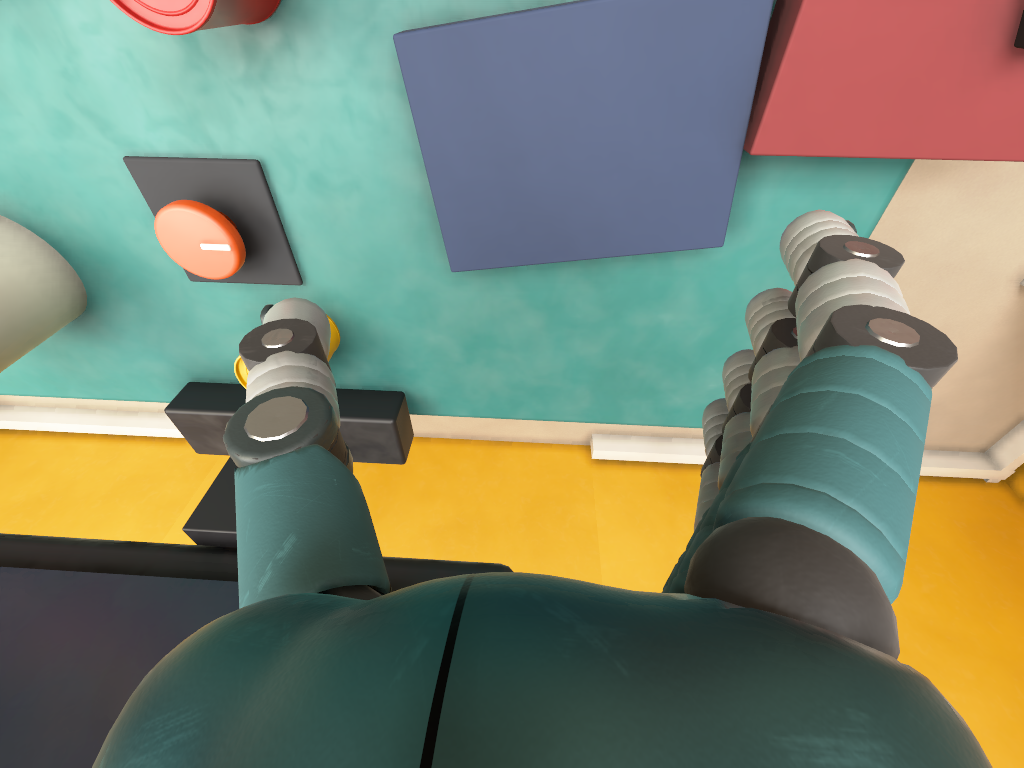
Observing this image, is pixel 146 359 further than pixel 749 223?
Yes

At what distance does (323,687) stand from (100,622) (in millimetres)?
453

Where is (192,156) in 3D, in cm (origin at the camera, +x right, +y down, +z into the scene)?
(-25.1, -17.9, 34.2)

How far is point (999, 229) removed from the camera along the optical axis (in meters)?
1.06

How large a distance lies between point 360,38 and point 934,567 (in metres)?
1.94

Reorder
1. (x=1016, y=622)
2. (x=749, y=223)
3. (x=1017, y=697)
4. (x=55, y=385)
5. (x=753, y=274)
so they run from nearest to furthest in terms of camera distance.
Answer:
(x=749, y=223)
(x=753, y=274)
(x=55, y=385)
(x=1017, y=697)
(x=1016, y=622)

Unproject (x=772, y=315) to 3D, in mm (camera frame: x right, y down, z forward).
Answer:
(71, -19, 119)

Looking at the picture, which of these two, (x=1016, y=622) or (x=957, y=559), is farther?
(x=957, y=559)

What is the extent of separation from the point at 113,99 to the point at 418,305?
262 mm

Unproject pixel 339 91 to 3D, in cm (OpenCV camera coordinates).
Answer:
(-12.2, -20.6, 30.7)

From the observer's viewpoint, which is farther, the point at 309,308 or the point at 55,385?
the point at 55,385

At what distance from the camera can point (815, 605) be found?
39mm

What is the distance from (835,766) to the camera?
1.10 inches

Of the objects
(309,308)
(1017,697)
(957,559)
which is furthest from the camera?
(957,559)

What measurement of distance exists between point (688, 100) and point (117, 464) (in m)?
2.12

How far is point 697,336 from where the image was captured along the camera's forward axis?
1.412ft

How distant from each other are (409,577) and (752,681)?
15.11 inches

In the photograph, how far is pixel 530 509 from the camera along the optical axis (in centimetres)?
149.1

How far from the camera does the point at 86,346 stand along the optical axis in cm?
48.7

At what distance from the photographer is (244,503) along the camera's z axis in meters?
0.09

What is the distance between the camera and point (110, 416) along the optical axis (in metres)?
1.70

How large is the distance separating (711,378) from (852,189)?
7.92 inches

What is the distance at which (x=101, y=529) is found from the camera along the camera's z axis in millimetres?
1426
